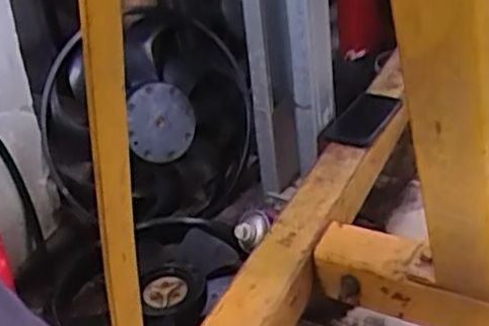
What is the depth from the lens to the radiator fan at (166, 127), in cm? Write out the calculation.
Edge pixels: (143, 7), (143, 223)
Physical size across the line of sight ≈ 35.7 cm
Size in the image = 223 − 7 = 216 px
Focal length ≈ 720 px
Depth = focal length × physical size ÷ size in the image = 720 × 35.7 ÷ 216 = 119.0 cm
